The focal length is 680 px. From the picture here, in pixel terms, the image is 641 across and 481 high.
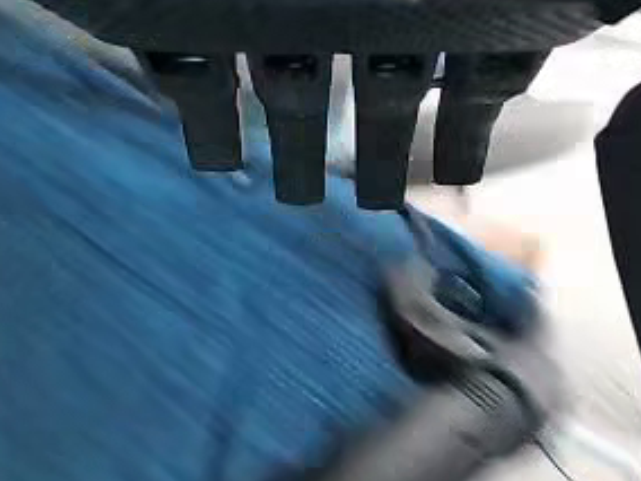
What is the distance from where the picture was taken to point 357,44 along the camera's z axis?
85 mm

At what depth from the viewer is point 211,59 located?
0.11 metres

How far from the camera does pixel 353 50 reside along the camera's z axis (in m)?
0.09

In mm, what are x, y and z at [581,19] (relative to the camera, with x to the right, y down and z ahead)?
(30, -25, 80)

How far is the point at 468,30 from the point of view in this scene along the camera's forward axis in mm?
82

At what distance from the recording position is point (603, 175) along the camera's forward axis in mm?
79

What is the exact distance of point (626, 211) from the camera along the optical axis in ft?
0.25

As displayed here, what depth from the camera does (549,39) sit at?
8.5 centimetres

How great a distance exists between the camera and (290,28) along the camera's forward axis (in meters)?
0.08

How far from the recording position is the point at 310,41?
0.282 ft
